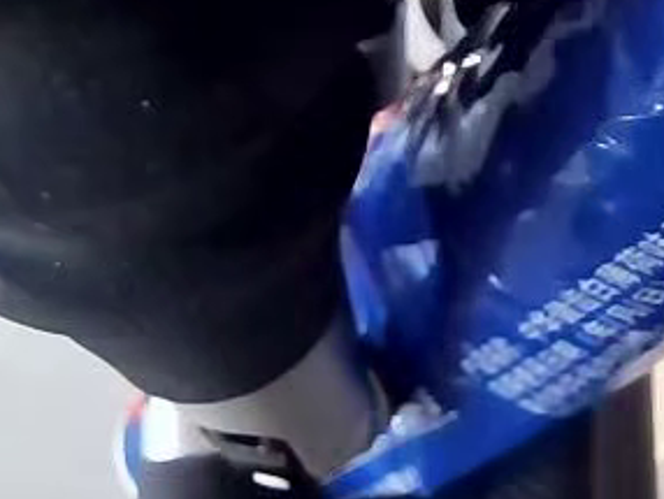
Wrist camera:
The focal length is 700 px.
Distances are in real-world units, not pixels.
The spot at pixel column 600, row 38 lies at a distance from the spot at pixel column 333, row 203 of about 35 mm.
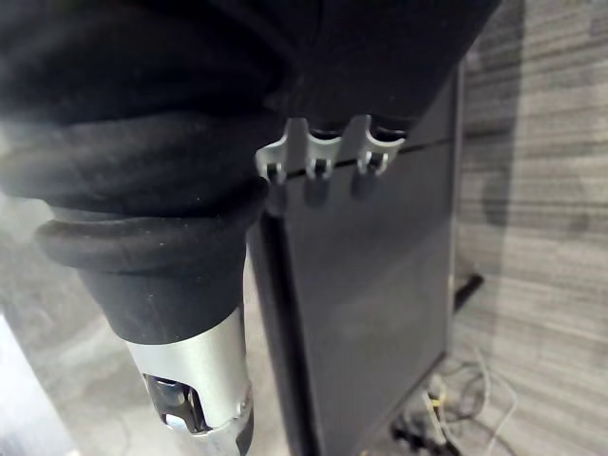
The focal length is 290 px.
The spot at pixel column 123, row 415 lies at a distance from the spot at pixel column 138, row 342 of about 183 mm.
